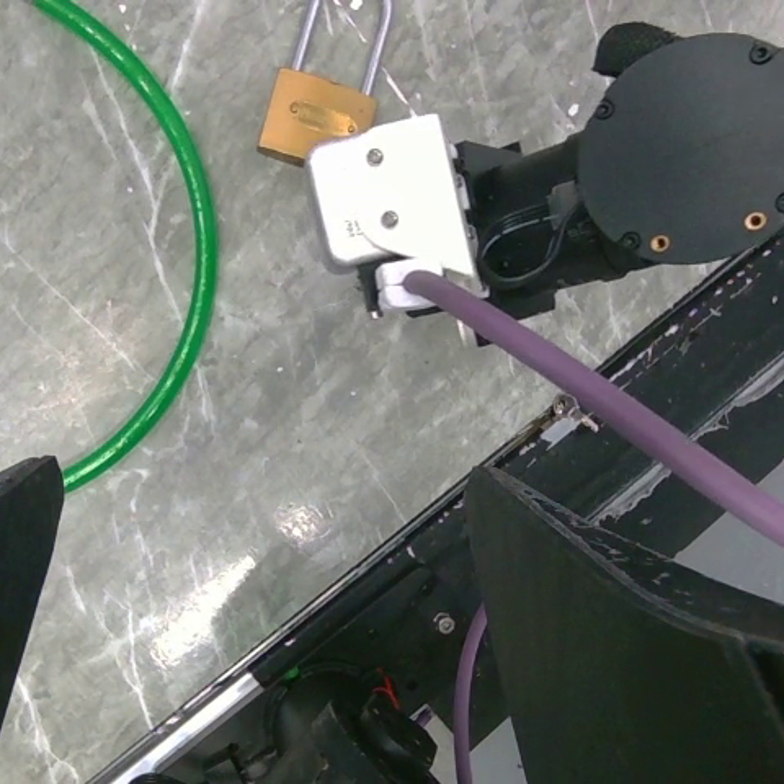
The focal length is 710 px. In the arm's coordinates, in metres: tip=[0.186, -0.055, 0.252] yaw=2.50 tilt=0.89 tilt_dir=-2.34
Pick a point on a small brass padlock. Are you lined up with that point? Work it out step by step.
Small brass padlock: pixel (320, 110)
Where the gripper would land if lowered straight down: (212, 421)
Gap right in the picture: about 0.054 m
Gap up in the picture: about 0.168 m
Picture right, in the arm's axes = (cos(yaw), sin(yaw)) = (cos(2.50), sin(2.50)) = (-0.801, 0.598)
Picture up, in the arm's axes = (-sin(yaw), cos(yaw)) = (-0.598, -0.801)
Move = gap right * picture right + gap up * picture up = 0.054 * (-0.801, 0.598) + 0.168 * (-0.598, -0.801) = (-0.144, -0.102) m
New position = tip + move = (0.186, -0.055) + (-0.144, -0.102) = (0.042, -0.157) m
Distance to move = sqrt((-0.144)^2 + (-0.102)^2) = 0.176 m
Lined up (within 0.02 m)? 0.176 >= 0.02, so no
